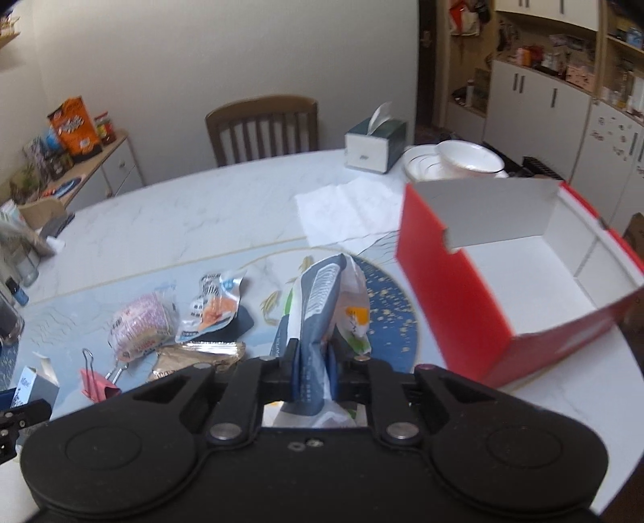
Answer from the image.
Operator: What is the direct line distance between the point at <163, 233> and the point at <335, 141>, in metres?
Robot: That's roughly 1.013 metres.
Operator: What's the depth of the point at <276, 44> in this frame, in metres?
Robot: 0.895 metres.
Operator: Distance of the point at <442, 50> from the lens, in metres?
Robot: About 2.141 metres from the camera.
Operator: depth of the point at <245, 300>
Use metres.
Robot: 0.344 metres or so.
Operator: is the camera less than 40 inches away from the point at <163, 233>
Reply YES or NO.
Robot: YES
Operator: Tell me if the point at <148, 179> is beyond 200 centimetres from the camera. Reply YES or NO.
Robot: NO
